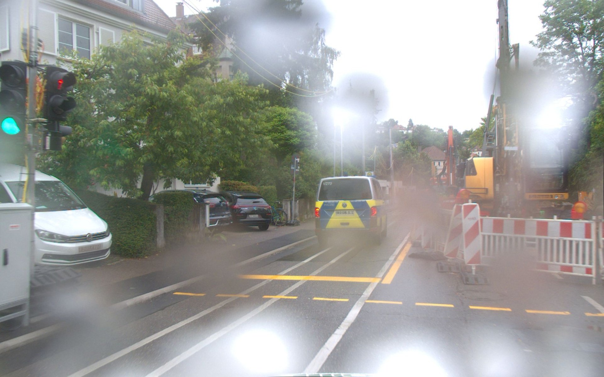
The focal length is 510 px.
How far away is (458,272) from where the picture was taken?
9.60m

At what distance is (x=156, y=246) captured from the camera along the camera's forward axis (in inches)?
485

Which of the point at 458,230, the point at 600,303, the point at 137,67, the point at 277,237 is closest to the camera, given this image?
the point at 600,303

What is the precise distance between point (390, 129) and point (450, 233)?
2507 inches

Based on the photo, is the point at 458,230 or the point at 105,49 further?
the point at 105,49

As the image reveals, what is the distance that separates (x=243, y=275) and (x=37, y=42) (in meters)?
5.20

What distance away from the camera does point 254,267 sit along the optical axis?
1073 cm

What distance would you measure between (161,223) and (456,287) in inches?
294

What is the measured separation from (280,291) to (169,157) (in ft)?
19.9

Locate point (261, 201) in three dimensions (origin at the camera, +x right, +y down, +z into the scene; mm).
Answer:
(-1707, 575, 19273)

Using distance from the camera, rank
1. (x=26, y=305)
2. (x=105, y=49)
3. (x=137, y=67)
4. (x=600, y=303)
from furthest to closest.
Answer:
1. (x=137, y=67)
2. (x=105, y=49)
3. (x=600, y=303)
4. (x=26, y=305)

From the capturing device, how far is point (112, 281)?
880 centimetres

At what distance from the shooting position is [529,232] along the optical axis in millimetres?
9290

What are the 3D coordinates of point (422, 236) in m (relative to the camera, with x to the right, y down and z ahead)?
(3.26, 1.37, 14.41)

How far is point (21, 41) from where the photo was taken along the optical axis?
6171 mm

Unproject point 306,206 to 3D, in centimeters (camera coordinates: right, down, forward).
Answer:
(-4, 104, 2637)

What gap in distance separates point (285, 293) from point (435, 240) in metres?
5.34

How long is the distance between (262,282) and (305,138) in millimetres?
17795

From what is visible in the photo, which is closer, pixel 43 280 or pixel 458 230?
pixel 43 280

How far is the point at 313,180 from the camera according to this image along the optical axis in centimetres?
2694

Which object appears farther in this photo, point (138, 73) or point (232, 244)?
point (232, 244)

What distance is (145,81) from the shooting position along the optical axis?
11225 mm

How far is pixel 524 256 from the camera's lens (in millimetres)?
10907
